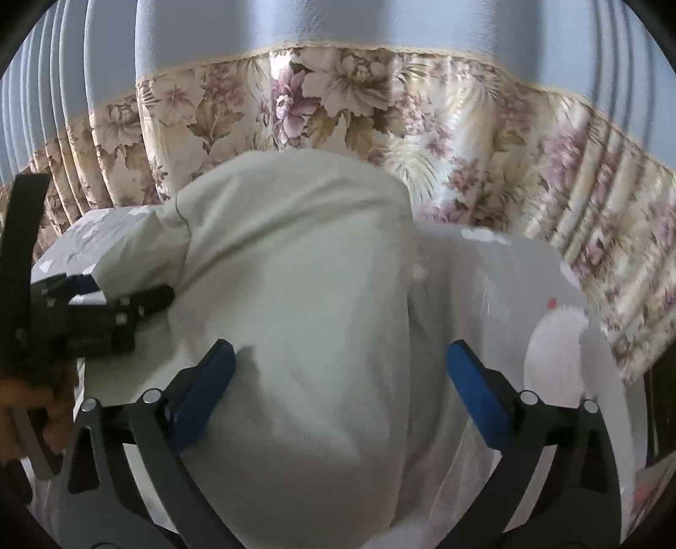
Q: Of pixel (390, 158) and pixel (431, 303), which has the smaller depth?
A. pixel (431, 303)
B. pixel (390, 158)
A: A.
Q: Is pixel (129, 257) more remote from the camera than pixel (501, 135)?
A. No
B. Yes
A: A.
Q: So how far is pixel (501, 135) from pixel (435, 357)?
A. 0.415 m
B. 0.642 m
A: A.
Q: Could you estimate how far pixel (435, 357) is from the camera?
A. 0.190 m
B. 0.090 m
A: A.
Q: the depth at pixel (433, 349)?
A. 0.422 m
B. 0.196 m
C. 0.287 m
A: B.
